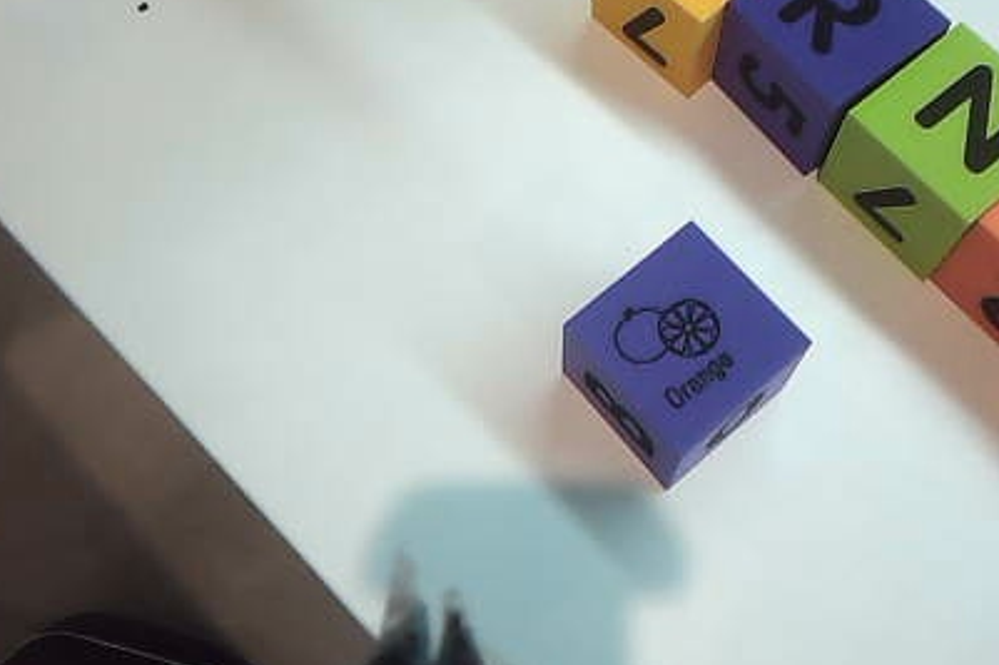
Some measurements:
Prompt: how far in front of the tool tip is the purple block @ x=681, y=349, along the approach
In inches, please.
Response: 7.5 inches.

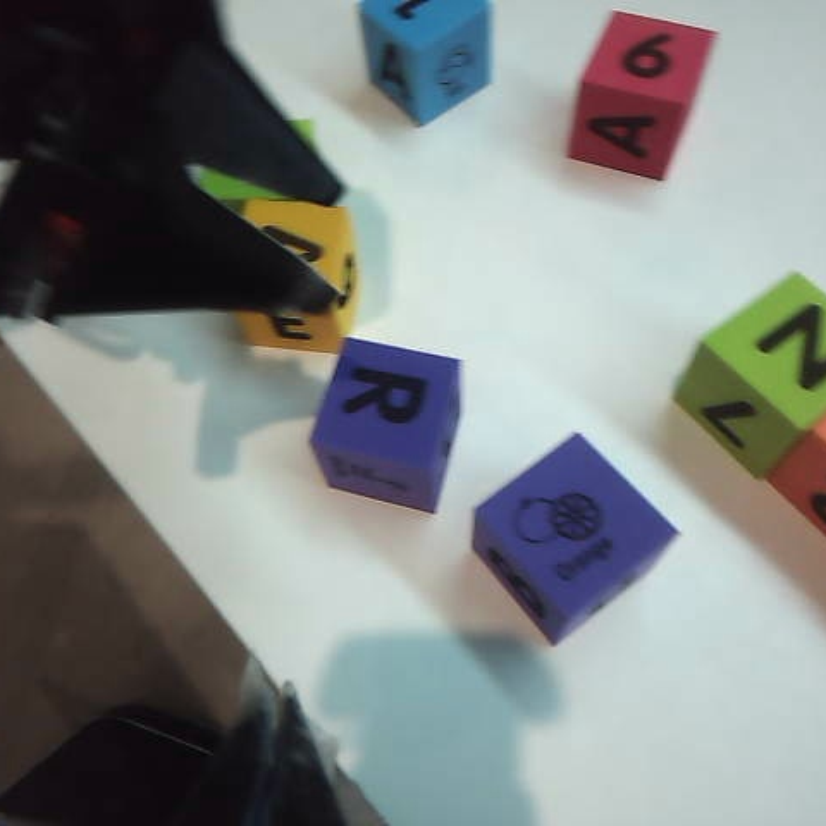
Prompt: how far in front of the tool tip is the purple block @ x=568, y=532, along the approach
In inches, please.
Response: 6.2 inches.

